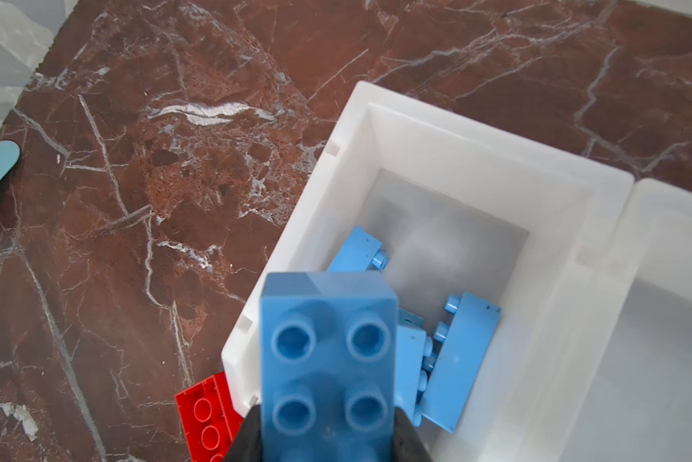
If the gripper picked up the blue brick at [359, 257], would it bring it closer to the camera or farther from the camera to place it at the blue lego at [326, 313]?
Closer
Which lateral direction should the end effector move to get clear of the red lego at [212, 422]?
Right
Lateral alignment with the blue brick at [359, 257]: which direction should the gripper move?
Right
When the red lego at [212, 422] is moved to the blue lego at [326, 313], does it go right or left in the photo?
Right
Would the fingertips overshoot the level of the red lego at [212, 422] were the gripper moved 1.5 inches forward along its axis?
No
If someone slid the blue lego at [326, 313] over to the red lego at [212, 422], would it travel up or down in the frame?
Down
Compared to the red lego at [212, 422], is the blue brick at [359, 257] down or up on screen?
Up
